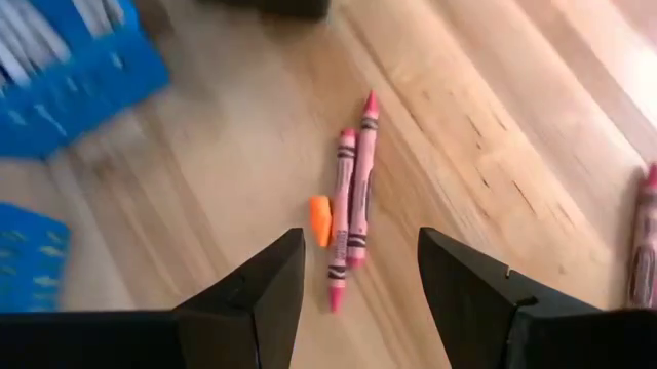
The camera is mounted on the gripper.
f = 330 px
<question>For alignment with the blue basket @ (85, 88), is a left correction of the hand required? Format: JSON</question>
<answer>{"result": true}</answer>
<question>How much higher or lower than the tool line is the blue basket @ (85, 88), as seen by the wrist camera? Measure in cm. Roughly is fine. Format: JSON Use signs: + is down.</question>
<answer>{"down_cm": -4}</answer>
<question>What's the tool-frame vertical offset between the gripper's line and the pink crayon @ (356, 242)? Measure in cm. Roughly is fine. Format: JSON Count down as positive.</question>
<answer>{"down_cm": 3}</answer>
<question>If I'm looking through this camera, how far away is the pink crayon @ (356, 242)? Measure in cm. Roughly is fine. Format: JSON</question>
<answer>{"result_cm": 17}</answer>
<question>What's the distance from my viewpoint to the blue basket @ (85, 88)? Measure in cm. Roughly is fine. Format: JSON</question>
<answer>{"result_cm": 15}</answer>
